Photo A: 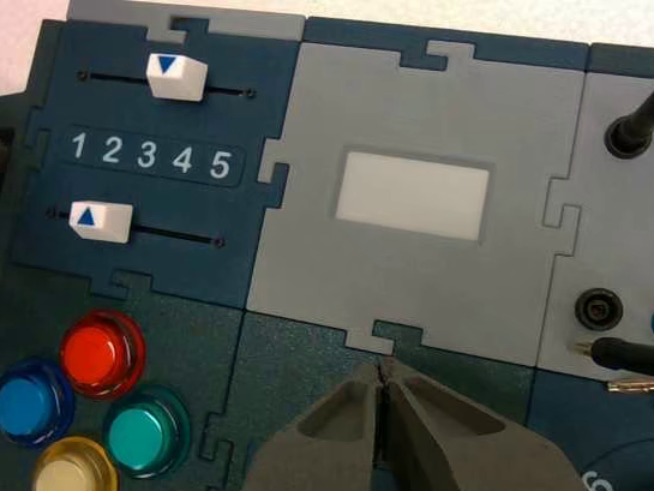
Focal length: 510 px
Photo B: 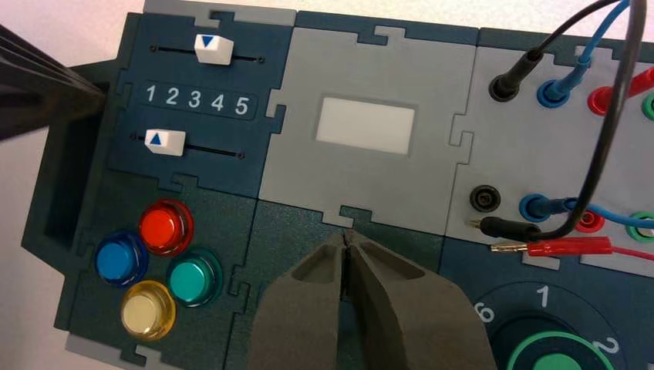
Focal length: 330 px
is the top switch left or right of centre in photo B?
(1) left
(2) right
(1) left
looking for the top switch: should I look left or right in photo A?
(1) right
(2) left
(2) left
